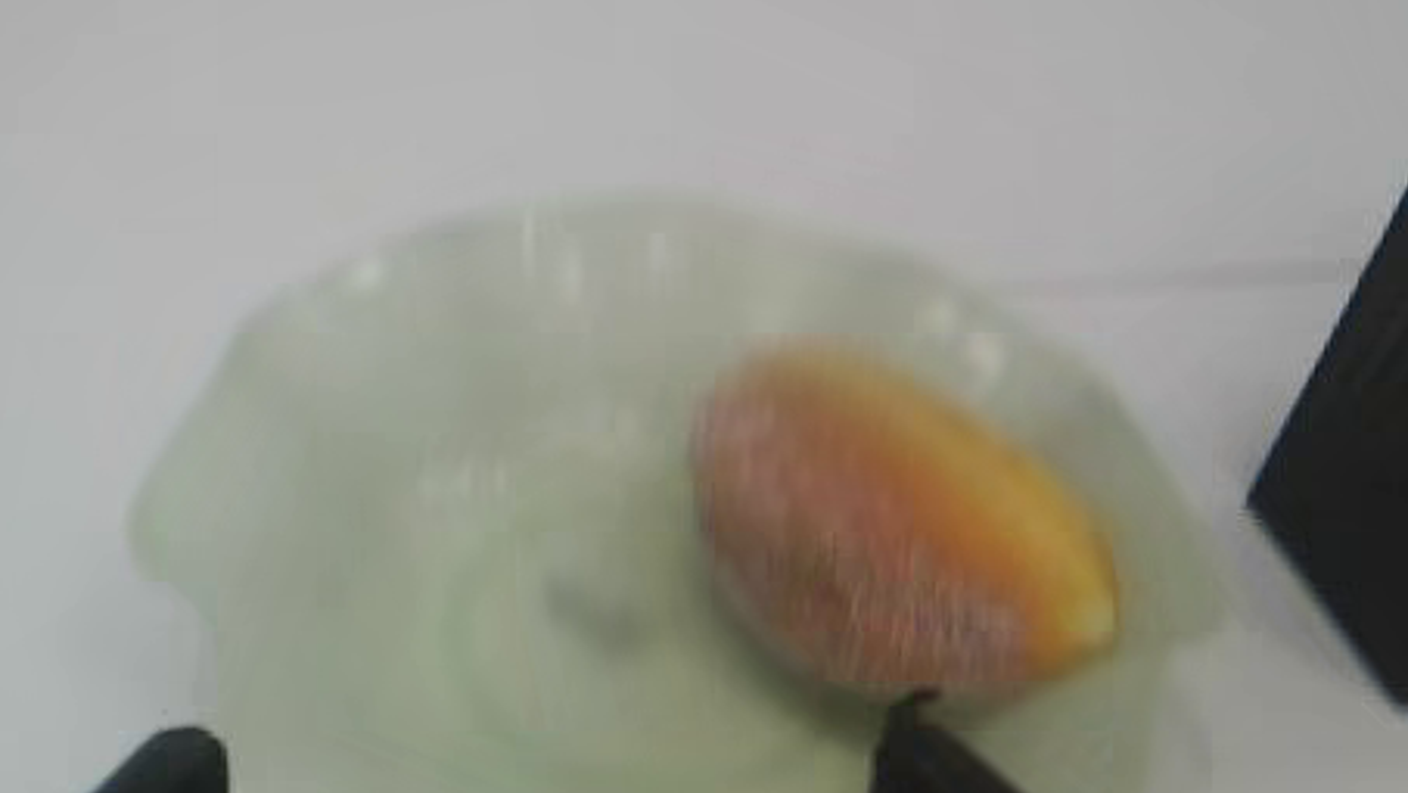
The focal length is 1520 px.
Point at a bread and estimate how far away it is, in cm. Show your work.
Position in the image: (884, 536)
Opposite edges: (701, 415), (1068, 666)
Size in the image = √((1068 − 701)² + (666 − 415)²) = 445 px
Real size ≈ 9.7 cm
Distance = focal length × real size ÷ size in the image = 1520 × 9.7 ÷ 445 = 33.1 cm
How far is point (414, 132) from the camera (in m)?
0.526
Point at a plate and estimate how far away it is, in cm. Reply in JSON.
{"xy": [414, 505], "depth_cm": 37.7}
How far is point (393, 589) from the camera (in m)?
0.361
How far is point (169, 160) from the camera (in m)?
0.508
